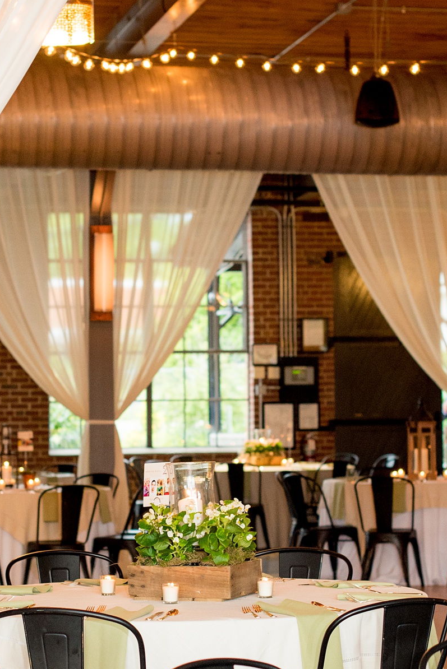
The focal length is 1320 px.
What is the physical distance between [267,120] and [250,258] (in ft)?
21.2

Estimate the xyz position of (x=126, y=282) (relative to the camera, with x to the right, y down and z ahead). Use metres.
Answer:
(-0.85, -0.46, 11.63)

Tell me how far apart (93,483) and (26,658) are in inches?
257

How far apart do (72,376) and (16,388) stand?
414 cm

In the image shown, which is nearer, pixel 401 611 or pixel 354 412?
pixel 401 611

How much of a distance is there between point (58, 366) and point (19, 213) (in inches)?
53.5

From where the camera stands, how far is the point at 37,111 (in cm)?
939

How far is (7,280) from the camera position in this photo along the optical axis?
1130cm

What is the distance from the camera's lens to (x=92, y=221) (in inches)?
453

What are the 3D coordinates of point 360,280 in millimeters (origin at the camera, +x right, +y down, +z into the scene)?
(1633, -641, 15848)

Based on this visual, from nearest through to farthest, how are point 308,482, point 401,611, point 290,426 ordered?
point 401,611
point 308,482
point 290,426

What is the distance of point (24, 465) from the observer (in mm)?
12338

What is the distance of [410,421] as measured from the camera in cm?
1189

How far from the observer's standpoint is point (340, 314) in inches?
624

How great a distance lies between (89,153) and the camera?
9627 millimetres

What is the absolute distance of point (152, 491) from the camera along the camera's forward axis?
4.87 meters

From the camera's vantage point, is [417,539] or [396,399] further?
[396,399]

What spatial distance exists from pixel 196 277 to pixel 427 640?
25.7 ft

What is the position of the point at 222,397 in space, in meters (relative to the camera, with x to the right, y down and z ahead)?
(-0.01, 0.78, 16.25)

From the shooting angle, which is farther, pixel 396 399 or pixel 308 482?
pixel 396 399

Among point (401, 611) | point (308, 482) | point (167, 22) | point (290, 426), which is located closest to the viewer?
point (401, 611)

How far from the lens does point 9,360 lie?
15319mm

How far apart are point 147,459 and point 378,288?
4.70 m
